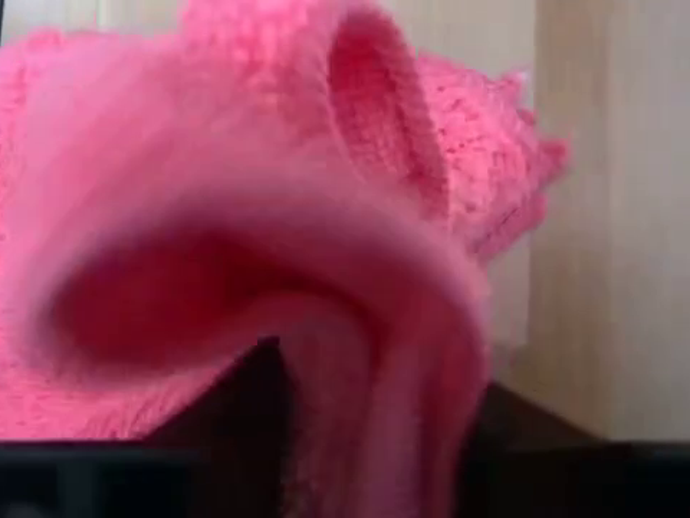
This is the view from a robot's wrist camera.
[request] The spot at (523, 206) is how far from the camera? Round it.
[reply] Its depth is about 10 centimetres.
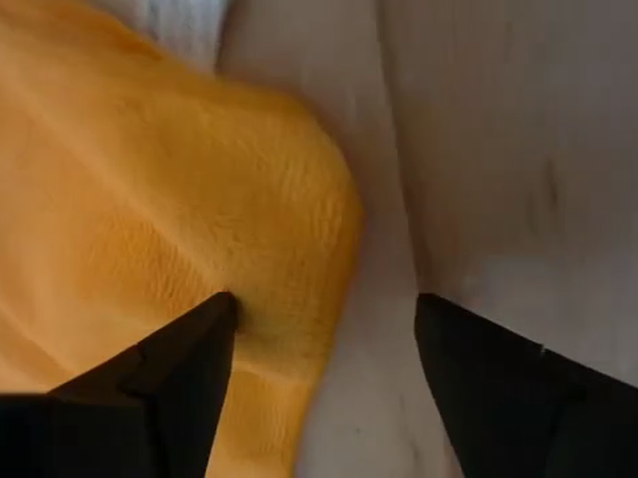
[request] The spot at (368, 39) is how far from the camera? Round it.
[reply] Its depth is about 9 centimetres.
